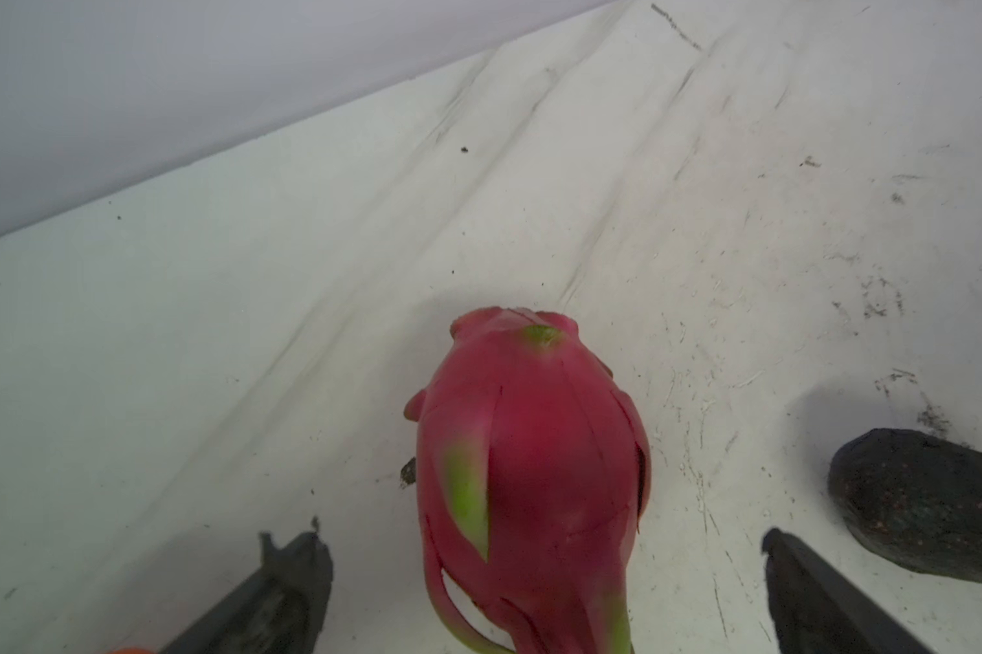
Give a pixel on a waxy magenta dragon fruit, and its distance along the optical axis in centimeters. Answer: (530, 454), 14.3 centimeters
